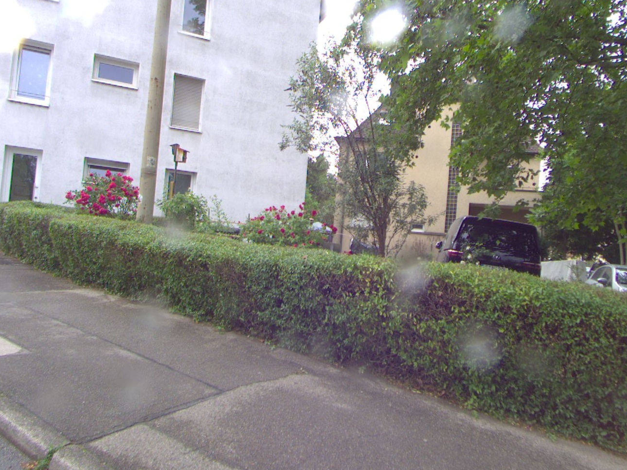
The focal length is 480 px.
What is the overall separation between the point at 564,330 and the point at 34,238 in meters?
8.81

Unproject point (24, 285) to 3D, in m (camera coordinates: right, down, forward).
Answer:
(-4.45, 0.75, 7.45)

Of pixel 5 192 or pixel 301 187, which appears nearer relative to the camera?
pixel 5 192

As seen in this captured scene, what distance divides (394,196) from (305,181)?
885 centimetres

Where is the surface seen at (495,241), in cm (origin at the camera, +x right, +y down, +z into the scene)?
(369, 14, 960)

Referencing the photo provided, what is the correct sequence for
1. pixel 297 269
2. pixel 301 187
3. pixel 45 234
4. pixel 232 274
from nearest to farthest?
pixel 297 269, pixel 232 274, pixel 45 234, pixel 301 187

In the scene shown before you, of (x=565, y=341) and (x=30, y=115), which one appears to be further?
(x=30, y=115)

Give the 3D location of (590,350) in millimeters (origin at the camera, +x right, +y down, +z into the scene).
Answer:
(1962, 788, 3354)

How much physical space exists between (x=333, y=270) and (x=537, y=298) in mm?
1893

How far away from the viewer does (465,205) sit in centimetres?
2592

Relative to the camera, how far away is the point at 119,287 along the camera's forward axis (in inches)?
283

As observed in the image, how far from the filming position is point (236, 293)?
18.2ft

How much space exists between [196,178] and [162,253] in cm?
856

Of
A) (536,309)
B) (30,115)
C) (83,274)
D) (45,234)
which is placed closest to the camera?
(536,309)

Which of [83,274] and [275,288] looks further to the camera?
[83,274]

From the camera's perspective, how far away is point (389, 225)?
24.3ft

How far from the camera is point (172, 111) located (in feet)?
46.5

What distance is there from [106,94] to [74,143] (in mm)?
1581

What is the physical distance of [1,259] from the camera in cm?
985

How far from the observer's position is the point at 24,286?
7.29 metres

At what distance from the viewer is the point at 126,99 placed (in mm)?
13495

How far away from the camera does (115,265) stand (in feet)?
23.2

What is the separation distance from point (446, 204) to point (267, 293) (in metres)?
22.4
